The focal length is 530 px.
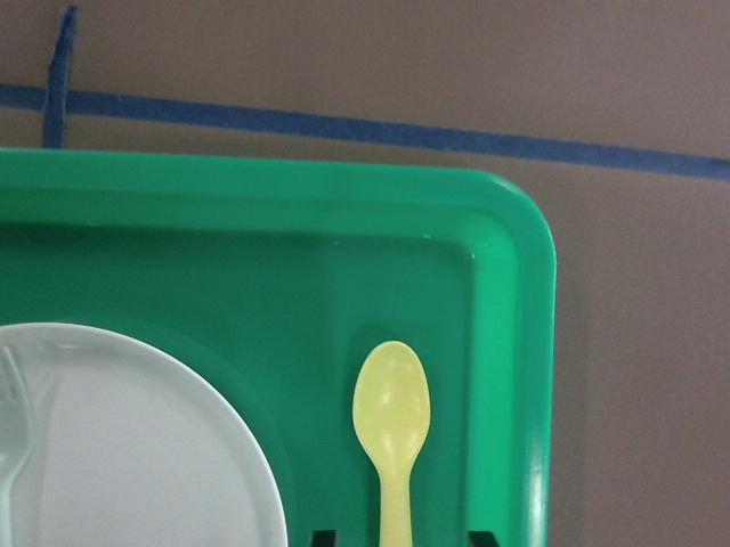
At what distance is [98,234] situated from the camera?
22.5 cm

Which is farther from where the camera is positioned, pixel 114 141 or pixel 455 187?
pixel 114 141

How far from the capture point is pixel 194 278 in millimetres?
229

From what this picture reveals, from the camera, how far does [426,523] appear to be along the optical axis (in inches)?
9.32

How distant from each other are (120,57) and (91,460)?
171 millimetres

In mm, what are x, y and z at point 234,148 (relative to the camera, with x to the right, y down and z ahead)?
(-57, -56, 232)

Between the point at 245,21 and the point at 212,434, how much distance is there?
7.00 inches

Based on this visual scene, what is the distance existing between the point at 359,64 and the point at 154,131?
9.4cm

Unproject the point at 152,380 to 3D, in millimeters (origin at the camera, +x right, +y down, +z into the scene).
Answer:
(-87, 43, 218)

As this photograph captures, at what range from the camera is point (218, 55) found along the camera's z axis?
0.230 meters

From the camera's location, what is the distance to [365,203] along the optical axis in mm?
208

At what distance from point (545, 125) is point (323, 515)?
7.92 inches

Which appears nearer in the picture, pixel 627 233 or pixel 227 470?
pixel 227 470

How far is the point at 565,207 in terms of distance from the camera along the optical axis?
24.3 cm

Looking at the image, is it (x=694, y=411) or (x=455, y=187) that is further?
(x=694, y=411)

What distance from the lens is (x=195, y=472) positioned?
220 millimetres

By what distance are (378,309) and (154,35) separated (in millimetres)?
153

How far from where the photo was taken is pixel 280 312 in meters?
0.232

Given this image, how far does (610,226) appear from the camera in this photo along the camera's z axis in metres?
0.244

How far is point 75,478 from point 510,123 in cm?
24.1

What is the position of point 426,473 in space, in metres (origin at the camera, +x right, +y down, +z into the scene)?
(0.027, 0.089, 0.237)
